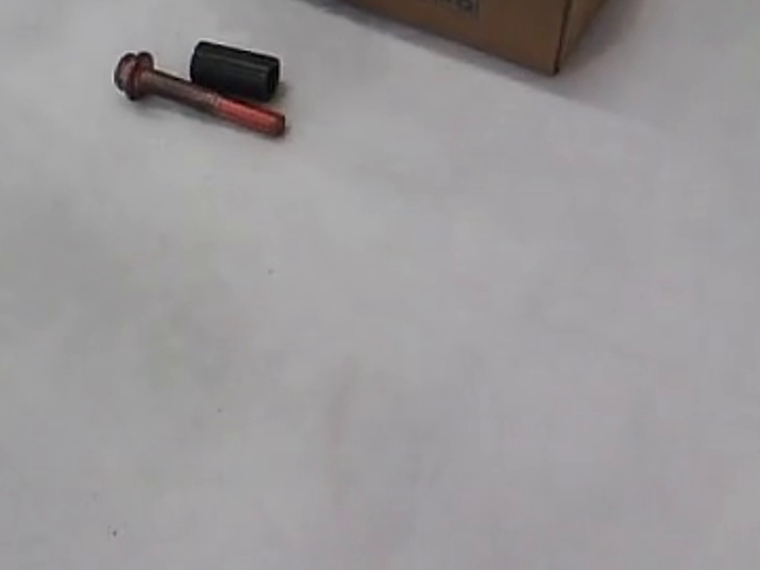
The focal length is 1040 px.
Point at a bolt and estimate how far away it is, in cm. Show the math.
Location: (201, 98)
Endpoints: (114, 70), (281, 114)
Span in the image = √((281 - 114)² + (114 - 70)²) = 173 px
Actual span ≈ 7.4 cm
Depth = focal length × actual span / span in the image = 1040 × 7.4 / 173 = 44.5 cm
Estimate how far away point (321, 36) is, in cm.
44.1
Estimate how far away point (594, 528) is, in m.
0.340
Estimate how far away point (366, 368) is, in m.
0.376
